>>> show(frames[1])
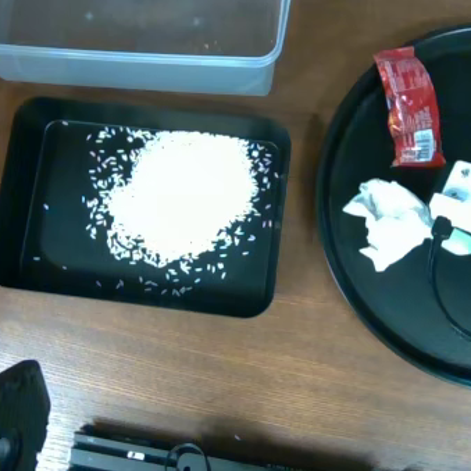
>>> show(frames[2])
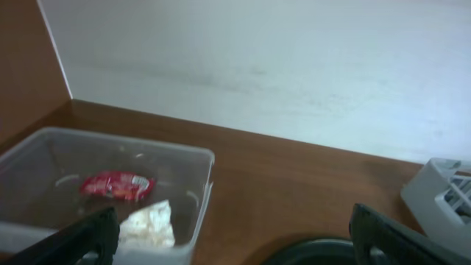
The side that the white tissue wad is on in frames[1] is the right.
